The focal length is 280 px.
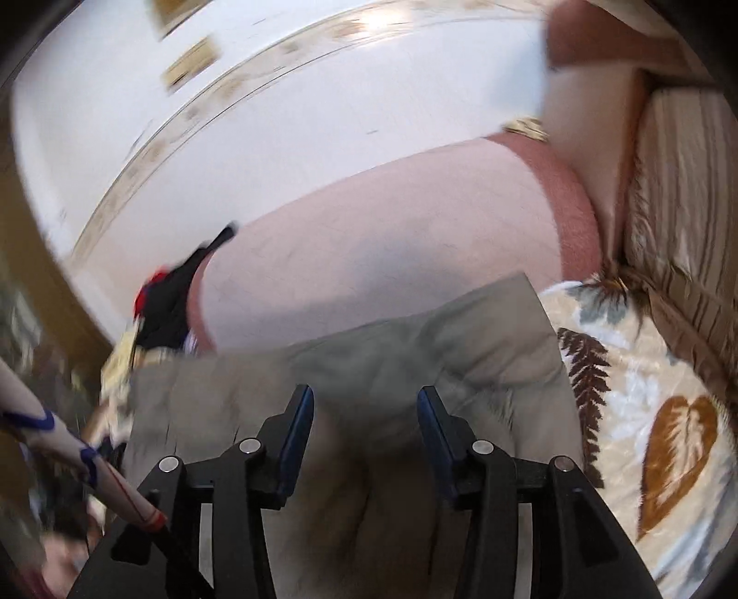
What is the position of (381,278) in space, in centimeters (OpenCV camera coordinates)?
(2.3, -5.5, 39.2)

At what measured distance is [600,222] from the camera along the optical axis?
0.32 meters

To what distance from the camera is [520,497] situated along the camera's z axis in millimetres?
61

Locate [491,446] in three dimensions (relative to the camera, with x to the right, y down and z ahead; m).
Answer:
(0.038, 0.039, 0.073)

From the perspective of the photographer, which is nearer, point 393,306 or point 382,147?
point 393,306

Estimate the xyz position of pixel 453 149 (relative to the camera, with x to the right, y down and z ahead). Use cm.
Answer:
(16.9, -32.3, 45.5)

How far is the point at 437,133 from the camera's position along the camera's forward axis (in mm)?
507

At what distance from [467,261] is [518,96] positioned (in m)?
0.46

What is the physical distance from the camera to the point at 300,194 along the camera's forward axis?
0.62 metres

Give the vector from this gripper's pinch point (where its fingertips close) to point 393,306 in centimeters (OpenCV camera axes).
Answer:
(3.9, -5.3, 27.0)

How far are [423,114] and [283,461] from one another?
25.46 inches

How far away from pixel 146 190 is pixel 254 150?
0.40m

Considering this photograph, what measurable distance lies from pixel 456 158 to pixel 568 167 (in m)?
0.20

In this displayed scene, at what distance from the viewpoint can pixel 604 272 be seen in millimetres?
331

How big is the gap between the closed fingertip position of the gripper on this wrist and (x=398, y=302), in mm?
277

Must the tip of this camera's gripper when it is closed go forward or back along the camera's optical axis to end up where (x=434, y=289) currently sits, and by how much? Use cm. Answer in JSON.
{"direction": "forward", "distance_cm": 25.3}

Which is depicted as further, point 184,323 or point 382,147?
point 184,323

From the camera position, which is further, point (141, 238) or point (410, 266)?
point (141, 238)

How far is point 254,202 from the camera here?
0.64 metres

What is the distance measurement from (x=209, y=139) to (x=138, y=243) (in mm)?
473

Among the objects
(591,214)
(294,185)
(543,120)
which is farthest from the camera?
(294,185)

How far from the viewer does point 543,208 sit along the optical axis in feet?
1.06

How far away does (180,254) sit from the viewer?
743 mm

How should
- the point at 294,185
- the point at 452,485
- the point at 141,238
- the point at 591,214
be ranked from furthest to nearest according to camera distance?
the point at 141,238
the point at 294,185
the point at 591,214
the point at 452,485

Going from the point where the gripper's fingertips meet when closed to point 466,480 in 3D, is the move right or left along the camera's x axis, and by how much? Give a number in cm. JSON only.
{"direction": "right", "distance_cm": 2.7}

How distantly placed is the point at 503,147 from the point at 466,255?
238 millimetres

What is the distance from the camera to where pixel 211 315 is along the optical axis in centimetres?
49.0
